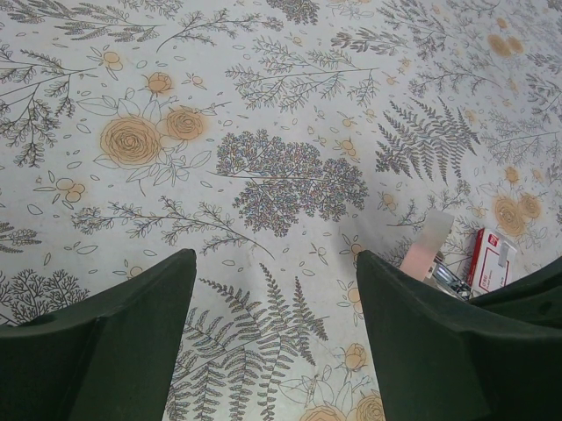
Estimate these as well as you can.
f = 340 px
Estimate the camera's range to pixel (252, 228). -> 24.8 centimeters.
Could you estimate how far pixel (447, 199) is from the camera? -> 33.0 centimeters.
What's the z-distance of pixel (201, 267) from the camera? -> 22.6 centimeters.
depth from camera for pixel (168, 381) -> 11.6 centimeters.
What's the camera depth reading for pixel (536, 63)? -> 48.7 centimeters.
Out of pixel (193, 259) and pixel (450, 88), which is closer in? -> Pixel (193, 259).
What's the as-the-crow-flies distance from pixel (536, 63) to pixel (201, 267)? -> 55.6 centimeters.
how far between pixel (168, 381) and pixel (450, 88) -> 41.6 centimeters.
